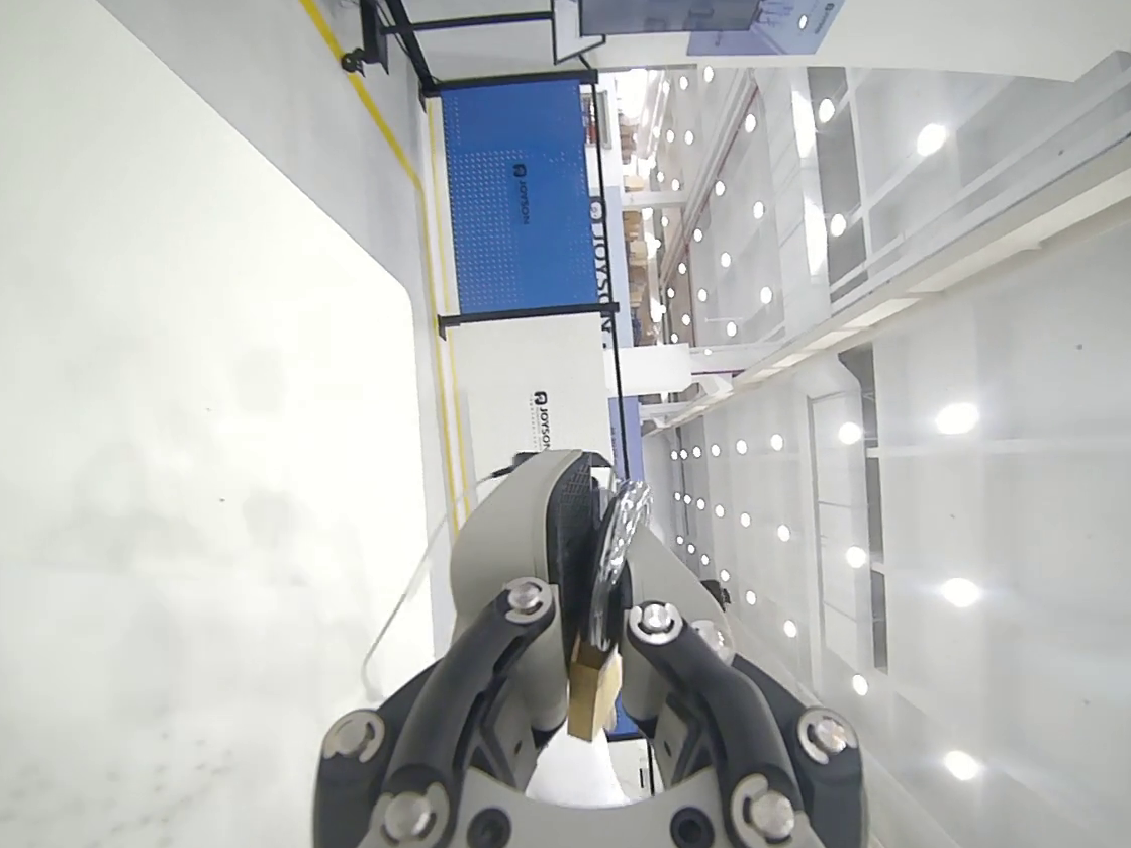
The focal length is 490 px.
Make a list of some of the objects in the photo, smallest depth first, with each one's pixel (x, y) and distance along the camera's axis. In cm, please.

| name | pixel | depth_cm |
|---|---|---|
| blue pegboard panel | [517, 186] | 309.9 |
| ceiling light | [933, 136] | 497.3 |
| ceiling light | [959, 417] | 592.0 |
| ceiling light | [961, 593] | 604.1 |
| ceiling light | [960, 764] | 616.2 |

